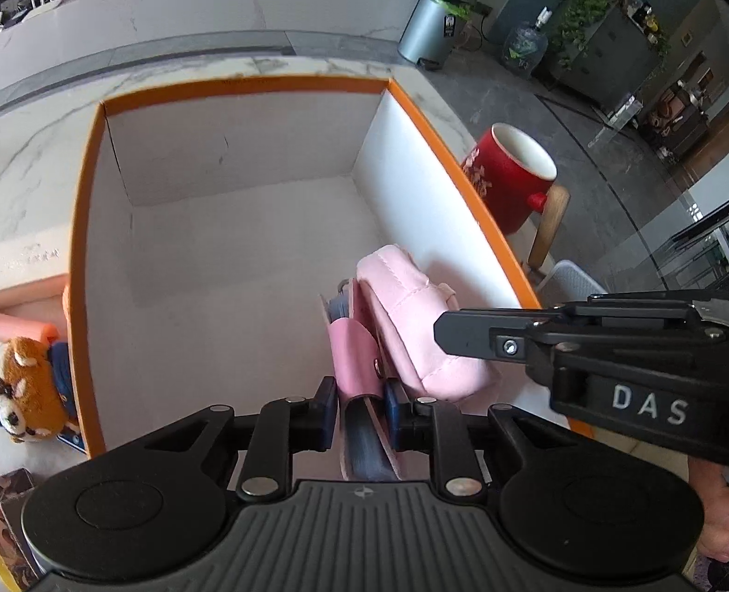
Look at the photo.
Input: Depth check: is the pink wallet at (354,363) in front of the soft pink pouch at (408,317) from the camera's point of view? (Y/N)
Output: Y
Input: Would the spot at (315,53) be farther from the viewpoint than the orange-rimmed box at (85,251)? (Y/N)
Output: Y
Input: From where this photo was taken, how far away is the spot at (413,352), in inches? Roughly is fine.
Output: 6 in
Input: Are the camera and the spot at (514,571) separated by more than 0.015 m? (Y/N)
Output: Y
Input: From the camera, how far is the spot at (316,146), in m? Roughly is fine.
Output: 0.28 m
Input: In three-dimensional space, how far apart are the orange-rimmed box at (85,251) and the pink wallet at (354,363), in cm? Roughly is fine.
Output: 14 cm
